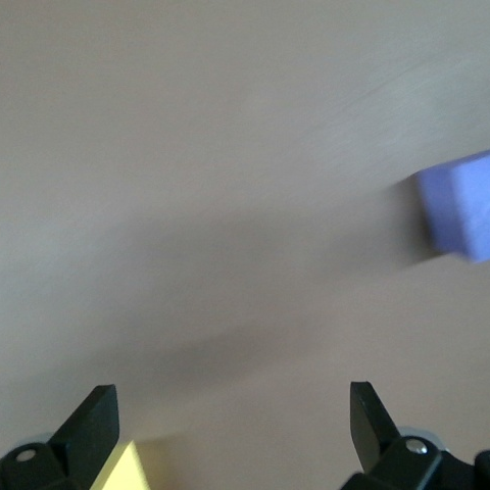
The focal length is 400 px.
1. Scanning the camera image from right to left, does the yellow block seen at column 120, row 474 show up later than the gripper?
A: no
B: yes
B: yes
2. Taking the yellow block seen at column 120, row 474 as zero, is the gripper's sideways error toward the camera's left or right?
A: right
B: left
A: right
